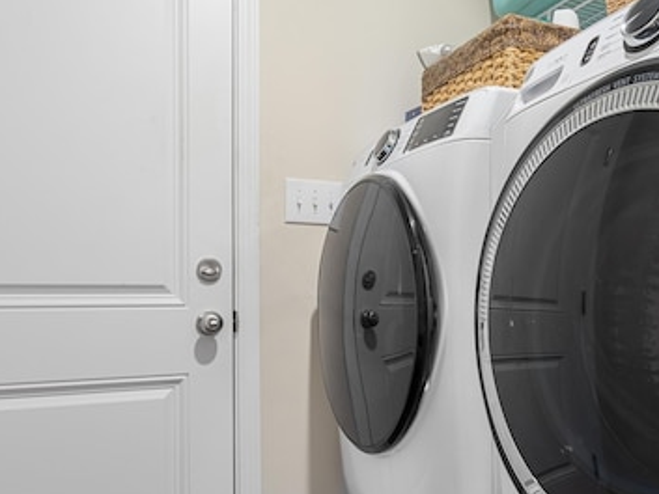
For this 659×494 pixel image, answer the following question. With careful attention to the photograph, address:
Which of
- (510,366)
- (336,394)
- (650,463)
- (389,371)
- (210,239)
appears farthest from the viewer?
(210,239)

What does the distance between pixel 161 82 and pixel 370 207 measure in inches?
25.8

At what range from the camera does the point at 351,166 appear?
5.25 feet

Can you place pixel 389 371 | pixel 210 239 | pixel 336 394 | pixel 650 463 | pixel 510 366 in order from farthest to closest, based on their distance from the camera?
pixel 210 239 > pixel 336 394 > pixel 389 371 > pixel 510 366 > pixel 650 463

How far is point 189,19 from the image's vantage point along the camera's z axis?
61.8 inches

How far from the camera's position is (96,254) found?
1.47 metres

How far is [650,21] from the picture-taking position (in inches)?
23.5

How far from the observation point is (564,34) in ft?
3.88

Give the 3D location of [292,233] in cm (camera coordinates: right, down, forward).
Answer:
(-9, -3, 159)

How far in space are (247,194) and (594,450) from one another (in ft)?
3.72

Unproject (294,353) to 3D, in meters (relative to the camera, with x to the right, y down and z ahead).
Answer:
(-0.08, 0.27, 1.56)

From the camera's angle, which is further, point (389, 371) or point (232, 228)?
point (232, 228)

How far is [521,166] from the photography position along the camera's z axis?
2.38 ft

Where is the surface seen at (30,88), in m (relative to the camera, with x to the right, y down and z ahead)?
(-0.62, -0.33, 1.46)

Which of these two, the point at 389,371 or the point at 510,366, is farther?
the point at 389,371

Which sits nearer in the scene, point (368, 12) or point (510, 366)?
point (510, 366)

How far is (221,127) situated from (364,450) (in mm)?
851

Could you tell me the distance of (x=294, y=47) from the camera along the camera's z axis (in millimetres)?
1639

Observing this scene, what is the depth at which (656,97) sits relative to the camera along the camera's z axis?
53 centimetres

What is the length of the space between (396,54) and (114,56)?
2.30 ft

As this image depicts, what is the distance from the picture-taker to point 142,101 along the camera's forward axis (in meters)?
1.53

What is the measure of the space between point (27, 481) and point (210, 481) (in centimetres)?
37

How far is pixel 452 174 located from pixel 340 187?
27.0 inches
